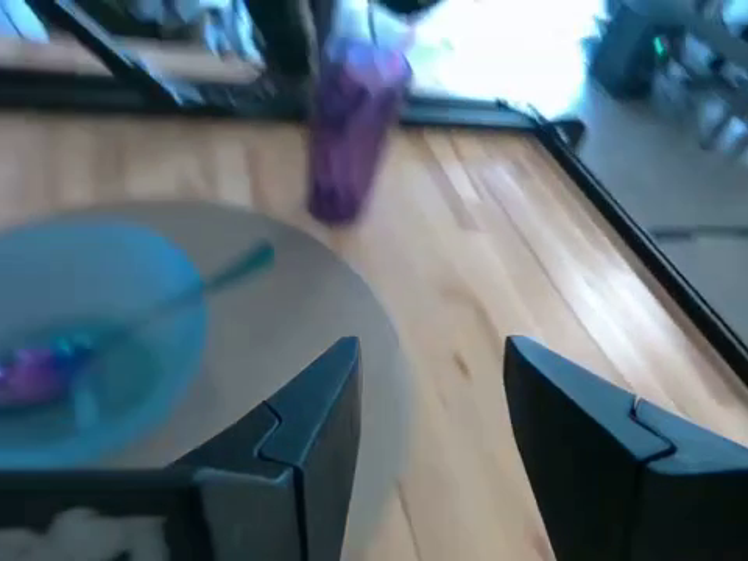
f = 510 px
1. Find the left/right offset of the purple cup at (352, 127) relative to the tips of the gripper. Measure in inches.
left: 1.9 in
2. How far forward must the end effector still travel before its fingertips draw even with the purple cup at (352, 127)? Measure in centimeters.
35.4 cm
